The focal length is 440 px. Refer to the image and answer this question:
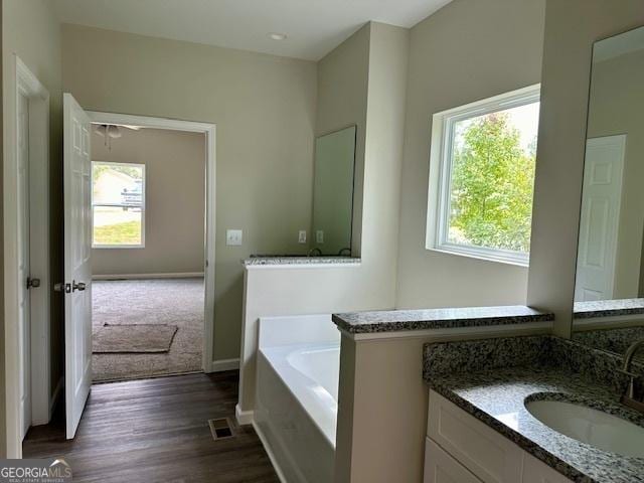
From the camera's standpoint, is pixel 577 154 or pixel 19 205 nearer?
pixel 577 154

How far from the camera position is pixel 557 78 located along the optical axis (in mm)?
1612

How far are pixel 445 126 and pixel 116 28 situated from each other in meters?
2.52

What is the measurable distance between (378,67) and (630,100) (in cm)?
196

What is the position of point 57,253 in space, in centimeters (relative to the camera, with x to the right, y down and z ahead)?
(-183, 8, 302)

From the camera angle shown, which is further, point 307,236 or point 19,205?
point 307,236

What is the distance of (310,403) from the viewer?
211cm

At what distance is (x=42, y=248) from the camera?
2.64 meters

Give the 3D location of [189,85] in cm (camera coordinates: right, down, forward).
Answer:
(-107, -127, 354)

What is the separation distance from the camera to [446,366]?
57.1 inches

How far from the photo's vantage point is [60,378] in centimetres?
317

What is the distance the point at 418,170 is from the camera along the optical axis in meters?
3.03

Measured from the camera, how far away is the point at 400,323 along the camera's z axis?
54.9 inches

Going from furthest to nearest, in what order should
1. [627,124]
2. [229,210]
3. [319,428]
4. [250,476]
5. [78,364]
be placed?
[229,210]
[78,364]
[250,476]
[319,428]
[627,124]

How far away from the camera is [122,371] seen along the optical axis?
3586 mm

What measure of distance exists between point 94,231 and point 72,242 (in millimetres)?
5396

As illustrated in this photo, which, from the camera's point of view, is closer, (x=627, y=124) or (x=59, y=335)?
(x=627, y=124)

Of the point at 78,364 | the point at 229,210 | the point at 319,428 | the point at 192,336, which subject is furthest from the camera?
the point at 192,336

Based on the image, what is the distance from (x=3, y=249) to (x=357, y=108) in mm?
2340

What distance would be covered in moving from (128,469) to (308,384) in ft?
3.48

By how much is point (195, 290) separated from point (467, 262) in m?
5.31

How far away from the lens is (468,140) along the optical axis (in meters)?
2.72

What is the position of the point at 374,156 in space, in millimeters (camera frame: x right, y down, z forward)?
(379, -611, 3135)
